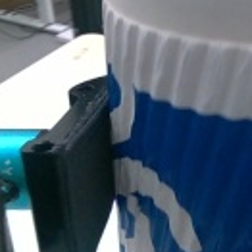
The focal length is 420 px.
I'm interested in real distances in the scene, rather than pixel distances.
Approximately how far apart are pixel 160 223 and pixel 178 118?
2.2 centimetres

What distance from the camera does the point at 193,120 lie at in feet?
0.210

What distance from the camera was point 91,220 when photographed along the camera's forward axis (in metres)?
0.088

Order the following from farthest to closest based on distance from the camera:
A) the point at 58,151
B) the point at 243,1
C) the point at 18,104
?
the point at 18,104, the point at 58,151, the point at 243,1

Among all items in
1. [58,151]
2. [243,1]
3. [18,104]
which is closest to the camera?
[243,1]

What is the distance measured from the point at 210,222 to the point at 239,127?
18 millimetres

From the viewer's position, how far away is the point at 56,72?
57.5cm

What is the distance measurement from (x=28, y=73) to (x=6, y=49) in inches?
64.33

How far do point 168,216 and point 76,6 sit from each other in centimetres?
135.8

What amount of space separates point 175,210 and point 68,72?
0.512 m

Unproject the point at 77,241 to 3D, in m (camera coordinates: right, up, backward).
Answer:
(-0.009, -0.022, -0.085)

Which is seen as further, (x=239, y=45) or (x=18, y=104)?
(x=18, y=104)

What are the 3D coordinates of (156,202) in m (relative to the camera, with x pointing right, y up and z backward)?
(0.006, -0.014, -0.076)

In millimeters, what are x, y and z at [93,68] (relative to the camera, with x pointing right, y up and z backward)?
(-41, 77, -575)

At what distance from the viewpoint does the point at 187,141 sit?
66 mm

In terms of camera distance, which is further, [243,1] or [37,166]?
[37,166]

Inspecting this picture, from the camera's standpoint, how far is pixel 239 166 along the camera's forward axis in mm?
63

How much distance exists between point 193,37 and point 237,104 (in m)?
0.012

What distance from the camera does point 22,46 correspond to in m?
2.133

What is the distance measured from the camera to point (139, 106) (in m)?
0.072

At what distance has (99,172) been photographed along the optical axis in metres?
0.089

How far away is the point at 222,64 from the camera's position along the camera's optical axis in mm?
58

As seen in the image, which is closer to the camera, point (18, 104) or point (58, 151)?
point (58, 151)
